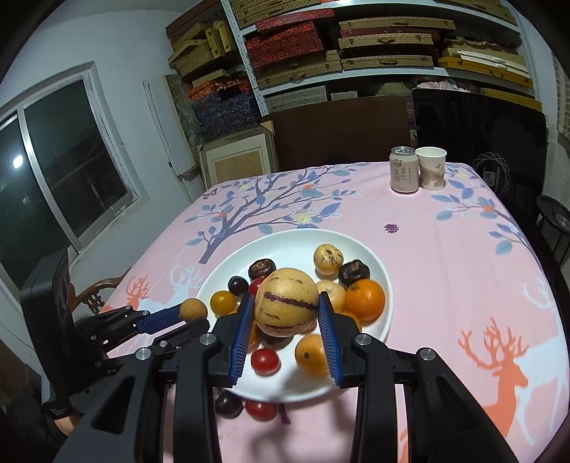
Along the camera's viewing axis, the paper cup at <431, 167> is thirty-six centimetres out.
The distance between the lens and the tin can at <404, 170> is thirty-eight centimetres.
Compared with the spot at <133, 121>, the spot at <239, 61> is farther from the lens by twenty-six centimetres.
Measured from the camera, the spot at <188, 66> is one hundred fourteen centimetres away.
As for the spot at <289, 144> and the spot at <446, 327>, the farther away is the spot at <289, 144>.
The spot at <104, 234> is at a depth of one hundred centimetres.
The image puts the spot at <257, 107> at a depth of one hundred twenty-nine centimetres.
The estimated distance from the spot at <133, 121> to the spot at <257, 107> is eighty-eight centimetres.
